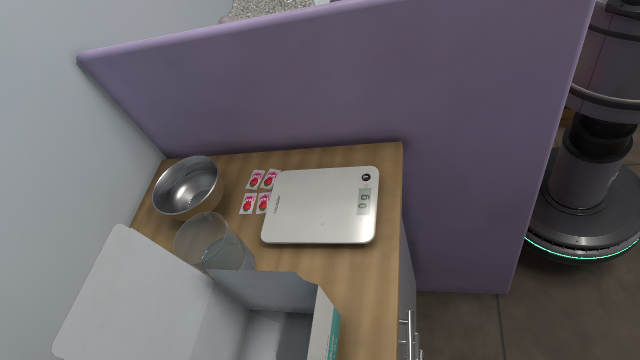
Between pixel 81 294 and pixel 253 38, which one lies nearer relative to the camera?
pixel 81 294

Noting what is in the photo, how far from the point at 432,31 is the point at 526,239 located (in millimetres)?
983

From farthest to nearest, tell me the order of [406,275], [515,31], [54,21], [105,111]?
[406,275]
[105,111]
[54,21]
[515,31]

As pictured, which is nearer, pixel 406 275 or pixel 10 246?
pixel 10 246

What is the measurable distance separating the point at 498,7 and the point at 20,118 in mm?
792

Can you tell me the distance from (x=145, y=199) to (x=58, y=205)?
0.670 feet

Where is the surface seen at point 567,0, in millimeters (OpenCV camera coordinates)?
(342, -248, 519)

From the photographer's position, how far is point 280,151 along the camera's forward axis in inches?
34.03

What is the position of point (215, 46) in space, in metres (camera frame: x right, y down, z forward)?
(-0.185, -0.237, 0.668)

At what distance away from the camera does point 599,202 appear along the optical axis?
1.20 m

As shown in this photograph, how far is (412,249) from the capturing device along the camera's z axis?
1194 mm

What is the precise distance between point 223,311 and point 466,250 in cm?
82.8

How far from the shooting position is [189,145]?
0.92 metres

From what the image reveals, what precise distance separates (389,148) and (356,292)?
310 mm

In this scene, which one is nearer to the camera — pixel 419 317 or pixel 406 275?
pixel 406 275

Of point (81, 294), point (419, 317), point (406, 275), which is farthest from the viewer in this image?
point (419, 317)

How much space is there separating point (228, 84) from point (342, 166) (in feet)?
0.92

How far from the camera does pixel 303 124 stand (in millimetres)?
798

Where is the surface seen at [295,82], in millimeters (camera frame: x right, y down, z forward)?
(-46, -183, 708)

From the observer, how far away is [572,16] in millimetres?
536

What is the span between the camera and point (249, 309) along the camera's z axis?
645 mm

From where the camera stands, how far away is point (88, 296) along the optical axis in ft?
1.25

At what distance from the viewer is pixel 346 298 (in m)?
0.62
